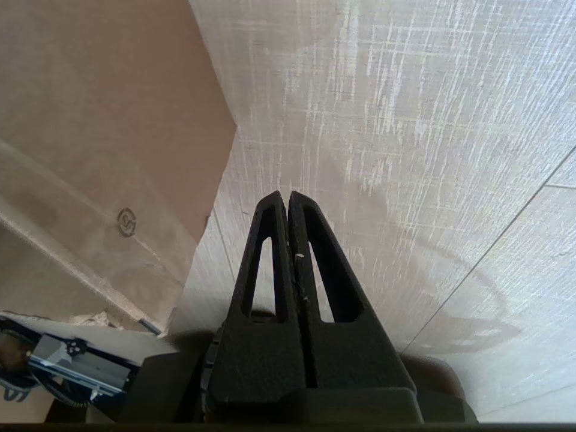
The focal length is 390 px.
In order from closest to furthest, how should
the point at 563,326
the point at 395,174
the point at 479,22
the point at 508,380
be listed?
the point at 479,22 → the point at 395,174 → the point at 563,326 → the point at 508,380

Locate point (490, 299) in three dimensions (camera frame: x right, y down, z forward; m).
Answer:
(0.172, 0.071, 0.344)

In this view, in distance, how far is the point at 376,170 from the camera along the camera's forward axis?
0.773 ft

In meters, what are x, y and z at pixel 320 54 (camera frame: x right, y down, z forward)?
(0.014, -0.073, 0.177)

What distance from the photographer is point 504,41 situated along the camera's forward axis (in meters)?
0.163

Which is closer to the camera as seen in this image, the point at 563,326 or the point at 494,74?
the point at 494,74

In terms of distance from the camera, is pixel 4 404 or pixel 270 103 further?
pixel 4 404

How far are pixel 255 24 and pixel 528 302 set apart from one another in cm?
31.6

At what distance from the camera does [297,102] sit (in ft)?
0.660

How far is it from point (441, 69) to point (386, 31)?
3.2cm

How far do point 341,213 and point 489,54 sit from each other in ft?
0.442

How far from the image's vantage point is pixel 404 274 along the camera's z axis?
0.333 m

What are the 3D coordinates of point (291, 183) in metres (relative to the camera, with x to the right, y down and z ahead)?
(0.002, -0.021, 0.256)

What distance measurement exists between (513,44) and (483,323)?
299 mm

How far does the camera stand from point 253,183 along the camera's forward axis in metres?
0.262

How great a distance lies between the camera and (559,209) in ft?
0.786

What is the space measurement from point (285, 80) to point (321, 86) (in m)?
0.018

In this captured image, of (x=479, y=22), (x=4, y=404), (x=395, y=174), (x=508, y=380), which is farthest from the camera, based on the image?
(x=4, y=404)

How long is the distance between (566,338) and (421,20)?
36.1cm

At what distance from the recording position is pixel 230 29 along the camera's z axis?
172 millimetres

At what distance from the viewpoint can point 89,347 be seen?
802mm

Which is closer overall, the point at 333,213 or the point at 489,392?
the point at 333,213

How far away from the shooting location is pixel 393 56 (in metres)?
0.174
